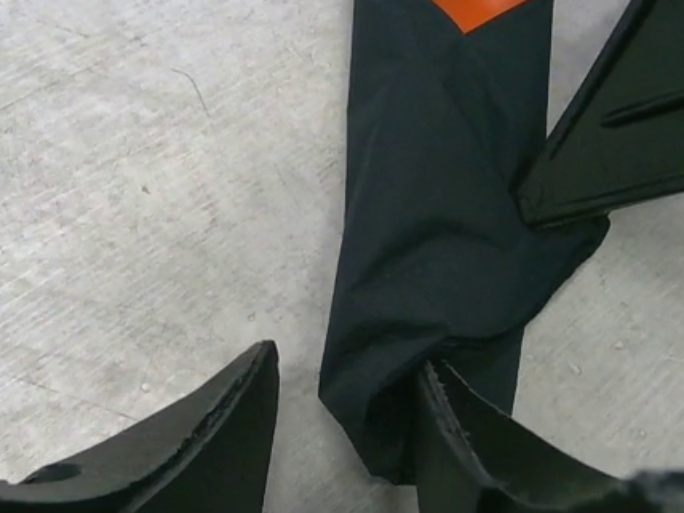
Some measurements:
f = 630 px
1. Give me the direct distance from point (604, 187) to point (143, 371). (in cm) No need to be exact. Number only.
14
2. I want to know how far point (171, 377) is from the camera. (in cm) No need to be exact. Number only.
17
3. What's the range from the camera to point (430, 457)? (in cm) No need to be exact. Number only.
10
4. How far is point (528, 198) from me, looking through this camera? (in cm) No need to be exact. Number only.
19
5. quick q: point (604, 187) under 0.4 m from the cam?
Yes
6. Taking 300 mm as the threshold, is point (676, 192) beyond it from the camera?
No
